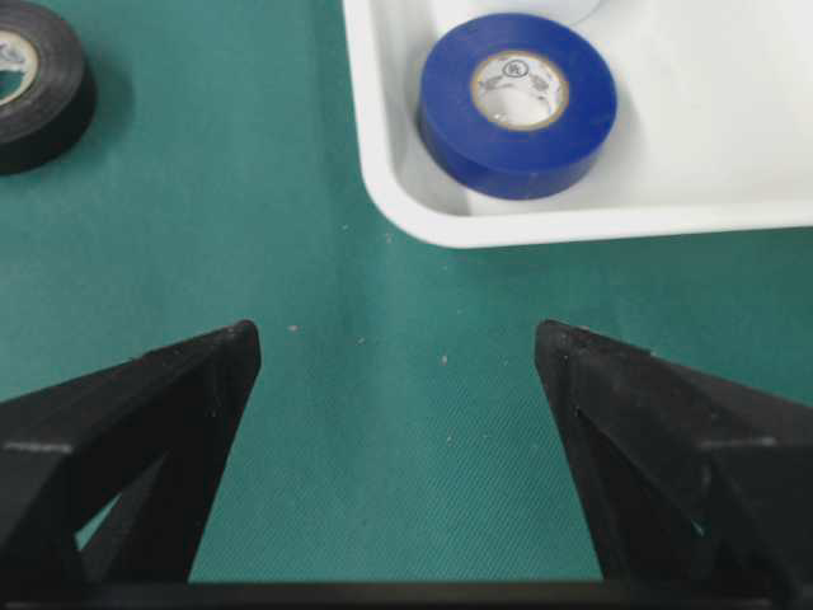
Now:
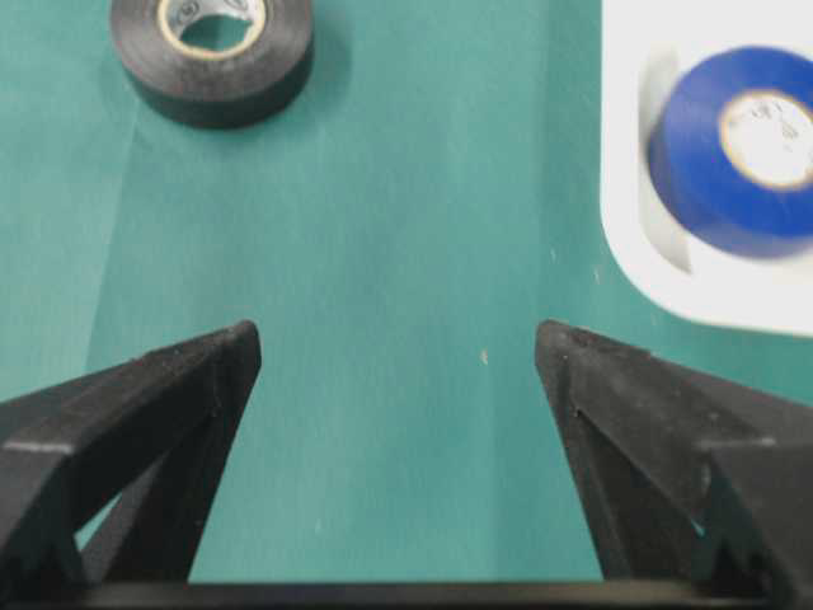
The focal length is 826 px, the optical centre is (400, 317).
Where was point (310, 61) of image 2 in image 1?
[94, 98]
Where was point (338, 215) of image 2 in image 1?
[138, 230]
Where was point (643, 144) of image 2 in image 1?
[413, 117]
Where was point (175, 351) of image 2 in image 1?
on the gripper
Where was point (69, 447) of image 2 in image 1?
on the gripper
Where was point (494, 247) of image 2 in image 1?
[291, 232]
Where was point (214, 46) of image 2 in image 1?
out of view
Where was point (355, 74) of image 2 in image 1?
[138, 102]
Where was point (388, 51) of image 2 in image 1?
[167, 77]
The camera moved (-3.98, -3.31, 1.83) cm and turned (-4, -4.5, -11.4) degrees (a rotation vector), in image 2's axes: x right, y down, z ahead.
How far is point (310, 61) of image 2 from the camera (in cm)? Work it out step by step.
In image 1: (94, 98)
Lens distortion: small
Corrected for the turn = (94, 98) rotated by (4, 4.5, 11.4) degrees = (214, -9)
Disparity in x = 214 - 310 = -96 px
Pixels from centre = 214 - 400 = -186 px
Depth = (focal length * move right - pixels from centre * move ahead) / disparity = (826 * (-3.98) - (-186) * 1.83) / (-96) = (-3287.48 - (-340.38)) / (-96) = -2947.1 / (-96) = 30.7 cm
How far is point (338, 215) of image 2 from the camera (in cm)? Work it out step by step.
In image 1: (138, 230)
Lens distortion: small
Corrected for the turn = (138, 230) rotated by (4, 4.5, 11.4) degrees = (232, 130)
Disparity in x = 232 - 338 = -106 px
Pixels from centre = 232 - 400 = -168 px
Depth = (focal length * move right - pixels from centre * move ahead) / disparity = (826 * (-3.98) - (-168) * 1.83) / (-106) = (-3287.48 - (-307.44)) / (-106) = -2980.04 / (-106) = 28.1 cm
